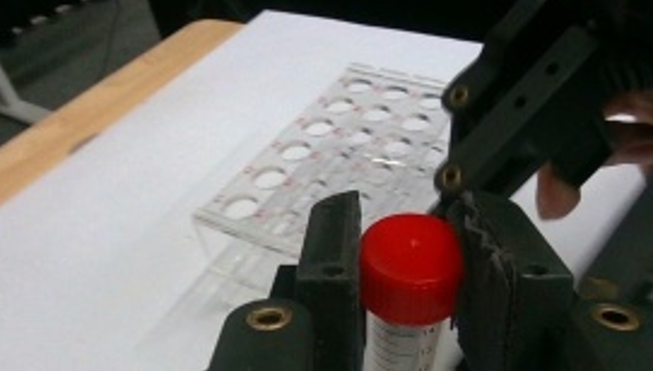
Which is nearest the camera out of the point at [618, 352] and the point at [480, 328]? The point at [618, 352]
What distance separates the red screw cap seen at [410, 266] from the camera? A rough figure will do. Around 8 cm
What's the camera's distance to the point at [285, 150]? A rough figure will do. Around 28 cm
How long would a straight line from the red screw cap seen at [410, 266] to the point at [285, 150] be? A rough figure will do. Around 21 cm
